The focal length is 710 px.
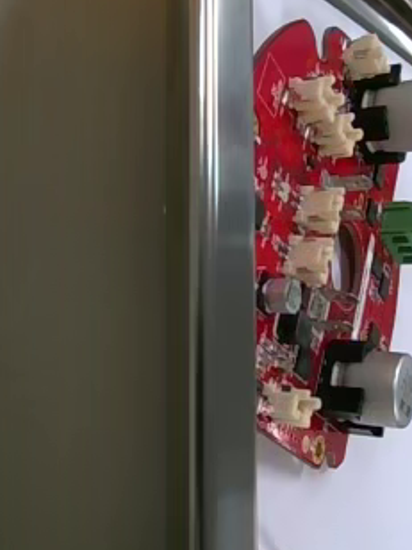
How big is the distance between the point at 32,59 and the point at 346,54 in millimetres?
85

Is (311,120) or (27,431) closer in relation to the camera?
(27,431)

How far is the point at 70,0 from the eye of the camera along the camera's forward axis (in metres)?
0.132

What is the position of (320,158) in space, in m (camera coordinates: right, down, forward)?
(0.026, -0.027, 0.163)

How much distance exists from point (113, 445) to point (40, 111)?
6.1cm

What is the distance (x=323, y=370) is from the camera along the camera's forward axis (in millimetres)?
156

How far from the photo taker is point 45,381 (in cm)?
12.1

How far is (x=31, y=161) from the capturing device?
12.3cm

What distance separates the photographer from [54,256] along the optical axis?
0.407ft

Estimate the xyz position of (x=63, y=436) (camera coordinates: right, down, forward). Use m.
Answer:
(-0.025, 0.028, 0.122)

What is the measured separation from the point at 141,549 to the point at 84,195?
0.221 feet

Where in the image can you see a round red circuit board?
(318, 279)

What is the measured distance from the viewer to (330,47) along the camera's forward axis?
6.98 inches

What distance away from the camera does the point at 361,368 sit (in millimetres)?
153

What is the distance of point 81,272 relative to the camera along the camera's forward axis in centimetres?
12.8

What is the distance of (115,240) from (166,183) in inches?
0.72

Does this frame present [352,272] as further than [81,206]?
Yes
